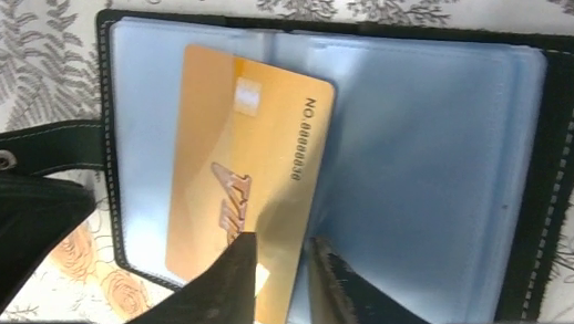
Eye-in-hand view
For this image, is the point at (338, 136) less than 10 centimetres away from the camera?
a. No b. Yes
a. No
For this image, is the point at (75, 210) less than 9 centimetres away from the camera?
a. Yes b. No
b. No
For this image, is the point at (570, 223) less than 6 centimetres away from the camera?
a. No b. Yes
a. No
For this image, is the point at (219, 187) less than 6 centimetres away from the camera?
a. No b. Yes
a. No
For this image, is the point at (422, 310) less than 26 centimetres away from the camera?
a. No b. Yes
b. Yes
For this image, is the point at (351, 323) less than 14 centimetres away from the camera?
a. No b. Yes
b. Yes
